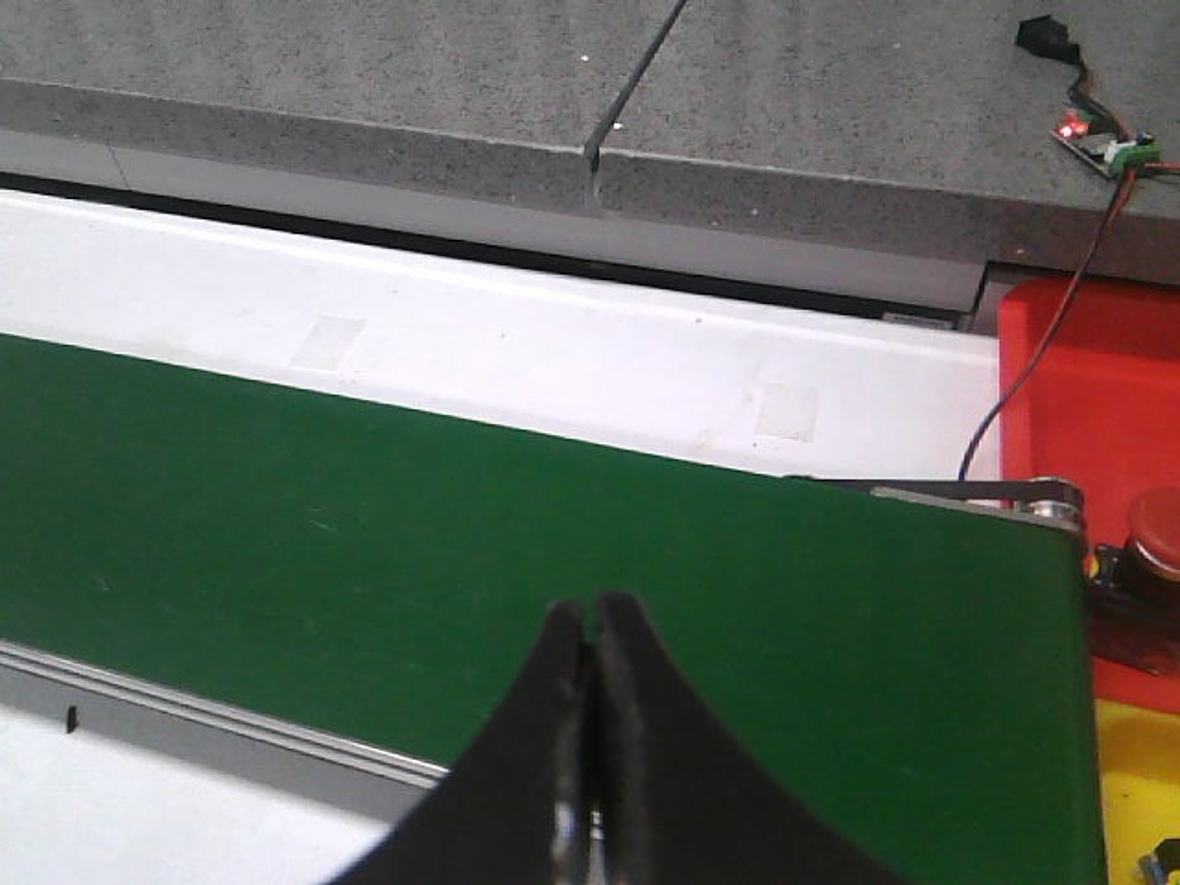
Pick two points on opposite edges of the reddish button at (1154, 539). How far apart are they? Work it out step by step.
Physical size ≈ 3.1 cm
Endpoints: (1154, 489), (1154, 570)
Apparent size = 570 - 489 = 81 px
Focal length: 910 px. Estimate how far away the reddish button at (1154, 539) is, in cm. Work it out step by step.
Distance = focal length * physical size / apparent size = 910 * 3.1 / 81 = 34.8 cm
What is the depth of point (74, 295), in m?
0.597
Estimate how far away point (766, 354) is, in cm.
52.5
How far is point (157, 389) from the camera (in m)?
0.428
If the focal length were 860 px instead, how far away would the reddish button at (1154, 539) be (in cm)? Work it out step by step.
Distance = focal length * physical size / apparent size = 860 * 3.1 / 81 = 32.9 cm
